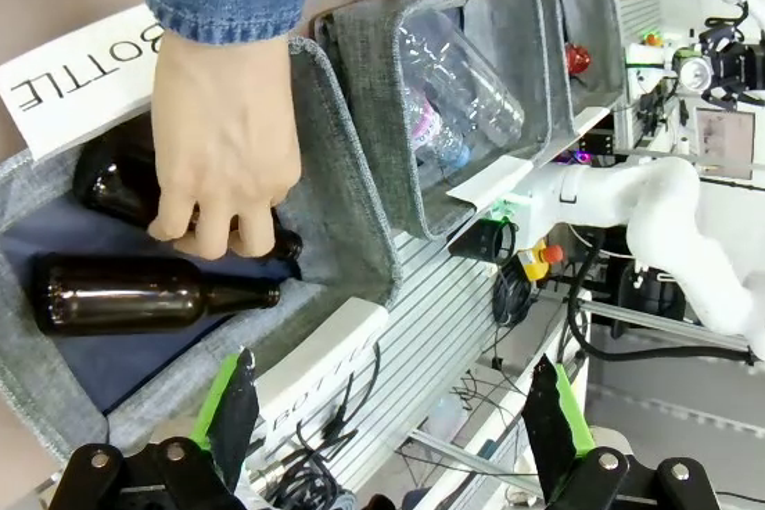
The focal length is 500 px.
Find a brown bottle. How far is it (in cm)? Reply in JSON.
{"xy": [82, 294], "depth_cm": 28.4}
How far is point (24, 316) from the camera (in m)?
0.285
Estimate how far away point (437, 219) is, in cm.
50.5
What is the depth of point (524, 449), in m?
1.072
